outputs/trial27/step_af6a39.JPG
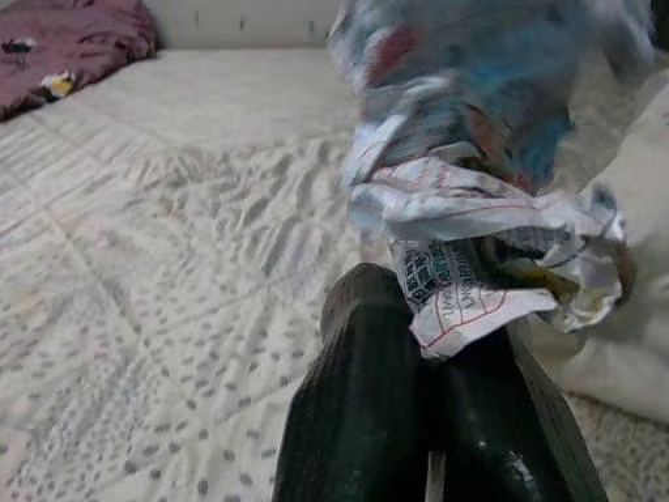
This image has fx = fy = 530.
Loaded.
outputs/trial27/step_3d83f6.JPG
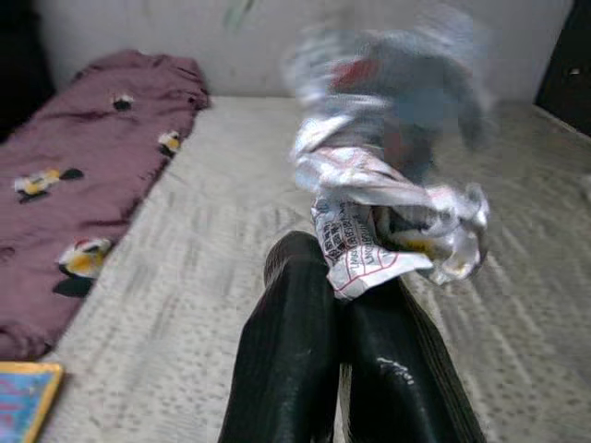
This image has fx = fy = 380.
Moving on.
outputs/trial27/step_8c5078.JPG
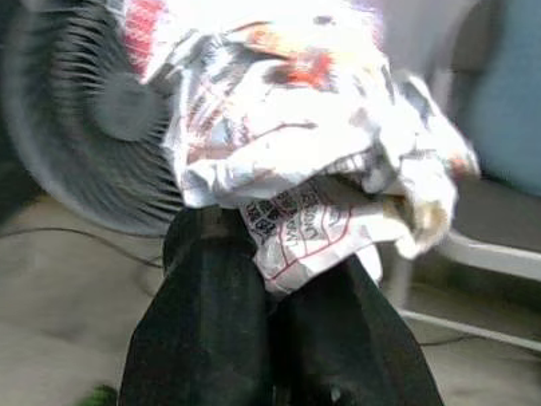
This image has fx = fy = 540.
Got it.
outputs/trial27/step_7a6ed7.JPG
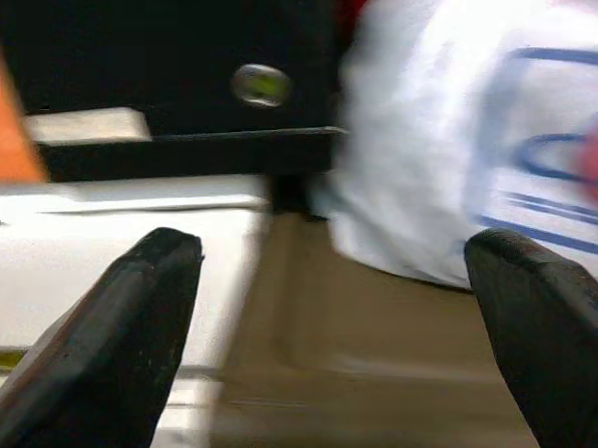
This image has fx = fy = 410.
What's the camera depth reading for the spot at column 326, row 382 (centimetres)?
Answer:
22.4 cm
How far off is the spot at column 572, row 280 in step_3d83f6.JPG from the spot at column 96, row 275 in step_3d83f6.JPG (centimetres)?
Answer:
80.0 cm
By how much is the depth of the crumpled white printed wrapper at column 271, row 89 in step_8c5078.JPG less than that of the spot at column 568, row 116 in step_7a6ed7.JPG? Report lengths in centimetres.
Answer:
14.7 cm
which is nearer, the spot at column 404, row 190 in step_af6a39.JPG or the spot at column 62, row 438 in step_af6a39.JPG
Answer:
The spot at column 404, row 190 in step_af6a39.JPG
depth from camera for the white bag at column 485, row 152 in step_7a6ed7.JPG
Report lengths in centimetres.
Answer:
23.8 cm
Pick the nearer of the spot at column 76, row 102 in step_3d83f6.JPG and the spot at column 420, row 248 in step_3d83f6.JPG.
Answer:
The spot at column 420, row 248 in step_3d83f6.JPG
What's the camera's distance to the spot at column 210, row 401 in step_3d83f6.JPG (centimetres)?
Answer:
45.3 cm
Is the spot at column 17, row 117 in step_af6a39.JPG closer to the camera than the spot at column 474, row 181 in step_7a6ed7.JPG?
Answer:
No
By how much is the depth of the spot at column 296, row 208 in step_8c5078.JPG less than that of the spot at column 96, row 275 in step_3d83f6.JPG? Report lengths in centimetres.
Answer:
54.5 cm
